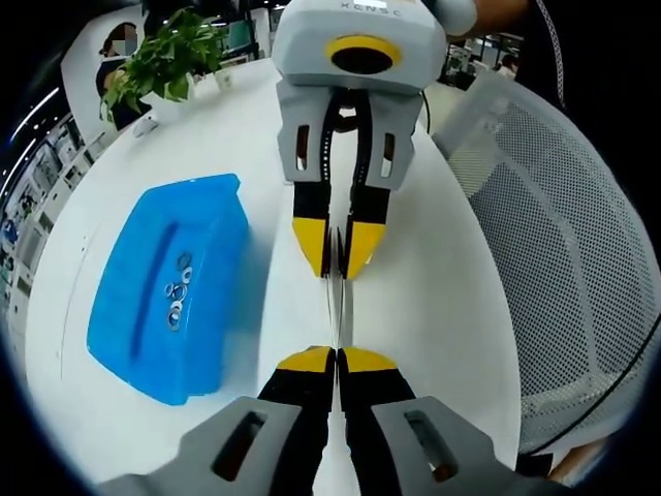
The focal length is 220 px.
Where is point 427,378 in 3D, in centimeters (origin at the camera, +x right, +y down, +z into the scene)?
(6.3, 8.8, 12.0)

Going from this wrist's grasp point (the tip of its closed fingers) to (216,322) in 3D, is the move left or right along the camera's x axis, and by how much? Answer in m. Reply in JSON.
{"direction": "left", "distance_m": 0.083}

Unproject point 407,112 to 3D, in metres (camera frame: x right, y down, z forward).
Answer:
(0.042, -0.079, 0.102)

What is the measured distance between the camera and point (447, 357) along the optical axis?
0.127 m

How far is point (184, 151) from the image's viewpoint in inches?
11.49

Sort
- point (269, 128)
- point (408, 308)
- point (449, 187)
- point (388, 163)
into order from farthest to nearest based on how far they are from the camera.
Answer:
1. point (269, 128)
2. point (449, 187)
3. point (408, 308)
4. point (388, 163)

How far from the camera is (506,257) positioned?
0.663 feet

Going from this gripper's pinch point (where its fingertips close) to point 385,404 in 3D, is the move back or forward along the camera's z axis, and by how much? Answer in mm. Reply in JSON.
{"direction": "back", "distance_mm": 61}

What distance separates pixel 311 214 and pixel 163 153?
15.91 inches

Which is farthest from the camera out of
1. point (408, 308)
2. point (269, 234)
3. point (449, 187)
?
point (449, 187)

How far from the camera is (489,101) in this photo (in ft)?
0.637

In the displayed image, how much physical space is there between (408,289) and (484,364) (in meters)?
0.090

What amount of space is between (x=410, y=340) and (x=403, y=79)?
156mm

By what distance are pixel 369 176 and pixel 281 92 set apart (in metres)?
0.072

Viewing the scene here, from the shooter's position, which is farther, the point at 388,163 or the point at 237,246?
the point at 237,246

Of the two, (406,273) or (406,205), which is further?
(406,205)

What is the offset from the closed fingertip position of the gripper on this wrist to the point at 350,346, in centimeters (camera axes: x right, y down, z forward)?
(0.7, 0.6, 2.0)

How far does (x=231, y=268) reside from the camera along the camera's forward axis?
0.155m

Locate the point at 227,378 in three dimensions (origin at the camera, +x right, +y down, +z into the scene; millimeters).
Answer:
(-75, 90, 119)

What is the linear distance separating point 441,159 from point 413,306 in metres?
0.214

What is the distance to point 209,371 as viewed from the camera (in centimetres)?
10.6

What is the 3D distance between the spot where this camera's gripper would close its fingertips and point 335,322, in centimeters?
3.0

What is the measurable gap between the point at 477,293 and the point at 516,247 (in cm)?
10.7

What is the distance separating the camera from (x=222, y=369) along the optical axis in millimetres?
123

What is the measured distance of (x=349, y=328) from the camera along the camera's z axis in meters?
0.143

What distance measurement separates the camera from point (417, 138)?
28.5 cm

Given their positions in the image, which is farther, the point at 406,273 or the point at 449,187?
the point at 449,187
